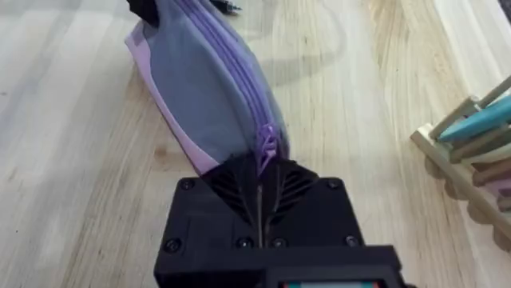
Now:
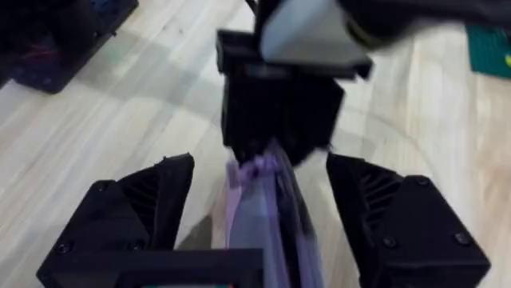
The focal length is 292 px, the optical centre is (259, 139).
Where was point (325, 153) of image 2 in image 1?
[230, 19]
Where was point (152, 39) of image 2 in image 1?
out of view
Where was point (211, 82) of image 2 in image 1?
out of view
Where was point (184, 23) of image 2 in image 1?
out of view
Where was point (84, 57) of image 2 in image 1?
out of view
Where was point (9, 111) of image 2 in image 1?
out of view
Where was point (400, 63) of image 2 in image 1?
out of view
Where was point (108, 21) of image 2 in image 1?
out of view
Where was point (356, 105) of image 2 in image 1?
out of view
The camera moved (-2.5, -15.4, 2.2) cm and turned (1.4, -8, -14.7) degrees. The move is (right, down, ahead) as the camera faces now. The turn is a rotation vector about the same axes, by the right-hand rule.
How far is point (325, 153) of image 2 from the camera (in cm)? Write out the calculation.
Match in image 1: (230, 19)
Lens distortion: small
With the camera's turn undone = (230, 19) rotated by (-1.4, 8, 14.7) degrees = (301, 29)
Parallax in y = 29 - 153 = -124 px
Pixels from centre = 29 - 139 = -110 px
Depth = (focal length * move down - pixels from centre * move ahead) / parallax = (292 * (-15.4) - (-110) * 2.2) / (-124) = (-4496.8 - (-242)) / (-124) = -4254.8 / (-124) = 34.3 cm
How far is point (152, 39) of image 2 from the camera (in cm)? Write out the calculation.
Match in image 1: out of view, so can't triangulate
Depth ≈ 42.9 cm
